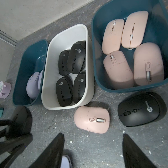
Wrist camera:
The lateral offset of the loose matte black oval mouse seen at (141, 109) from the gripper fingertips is 3.9 in to the right.
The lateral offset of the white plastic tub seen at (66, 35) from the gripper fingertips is 3.9 in to the left.
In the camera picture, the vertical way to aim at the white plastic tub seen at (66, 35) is up.
